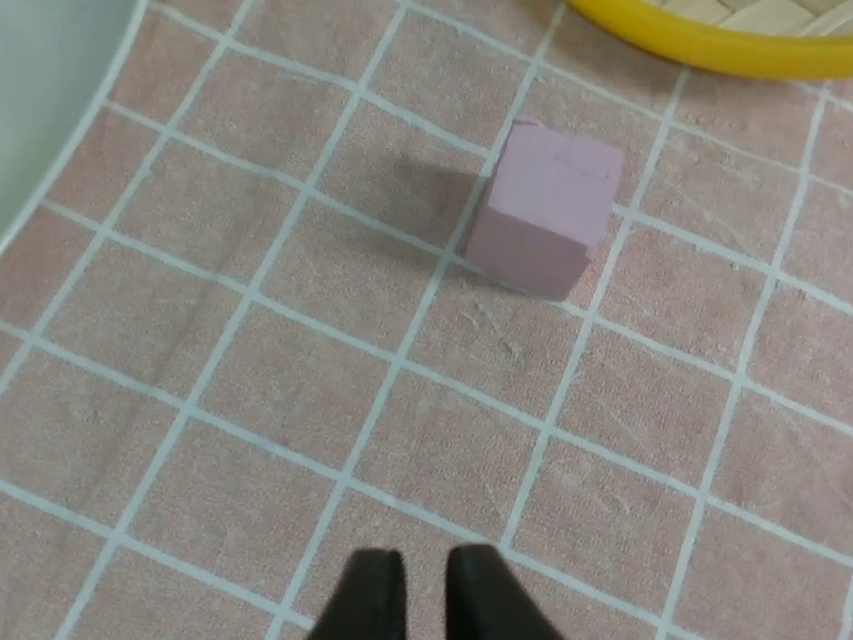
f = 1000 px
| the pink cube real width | 4 centimeters |
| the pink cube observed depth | 28 centimeters |
